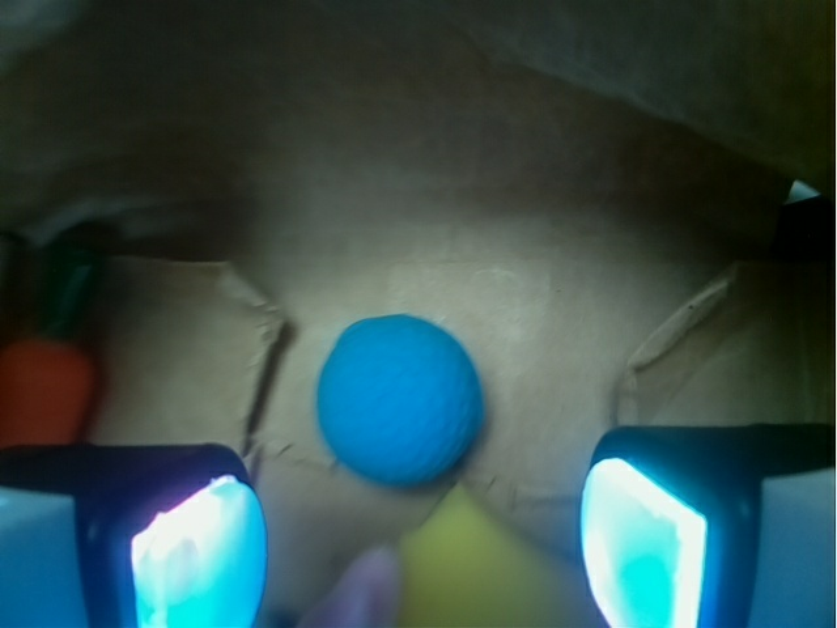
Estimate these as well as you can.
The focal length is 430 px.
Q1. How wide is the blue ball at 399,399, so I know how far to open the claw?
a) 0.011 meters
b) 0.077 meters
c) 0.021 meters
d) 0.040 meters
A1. d

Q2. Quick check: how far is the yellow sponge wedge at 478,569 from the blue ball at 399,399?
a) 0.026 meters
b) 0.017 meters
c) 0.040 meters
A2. c

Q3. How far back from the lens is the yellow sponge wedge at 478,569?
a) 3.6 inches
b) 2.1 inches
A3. a

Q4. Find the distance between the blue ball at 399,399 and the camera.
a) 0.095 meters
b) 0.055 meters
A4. a

